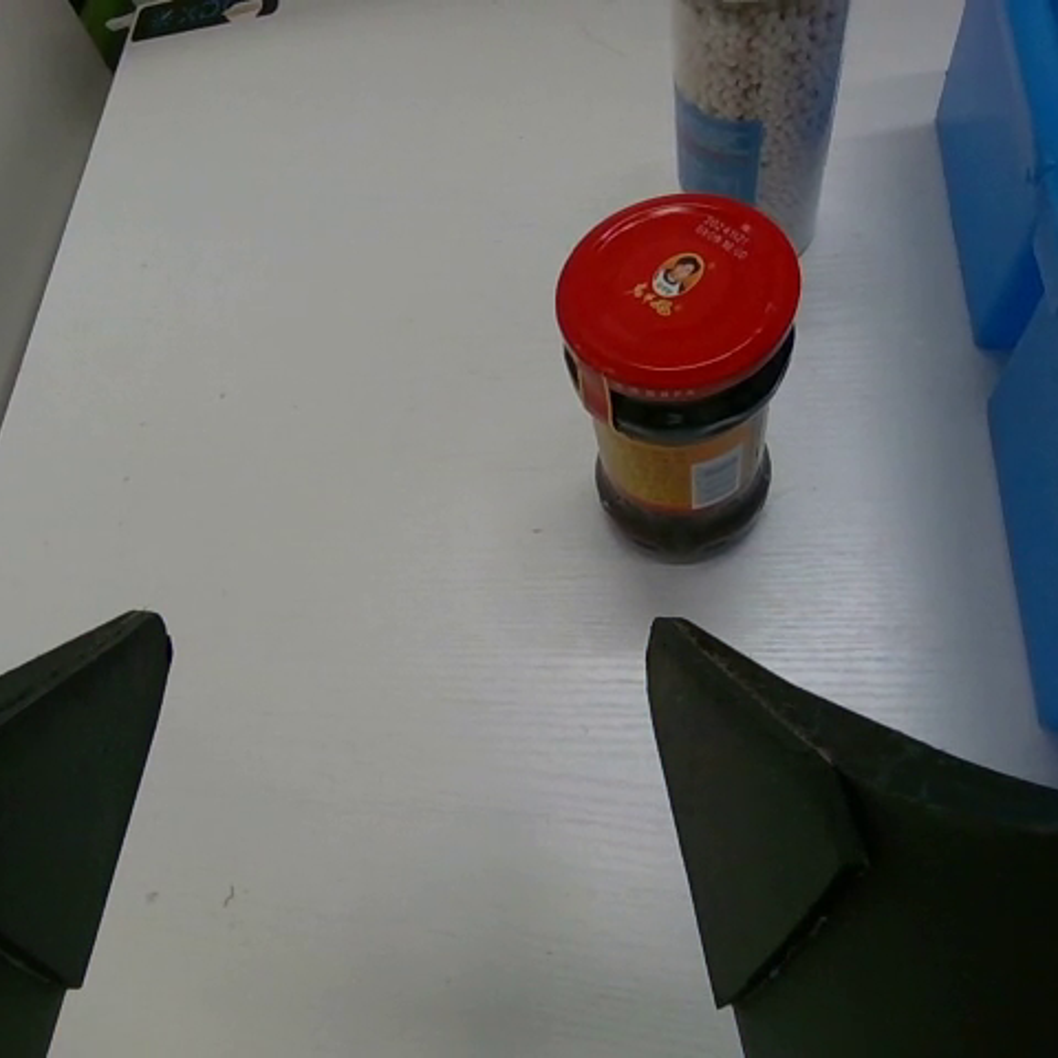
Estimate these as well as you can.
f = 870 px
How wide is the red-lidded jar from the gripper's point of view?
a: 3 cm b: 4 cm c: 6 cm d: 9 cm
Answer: c: 6 cm
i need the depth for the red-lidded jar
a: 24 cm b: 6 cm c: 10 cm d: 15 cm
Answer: a: 24 cm
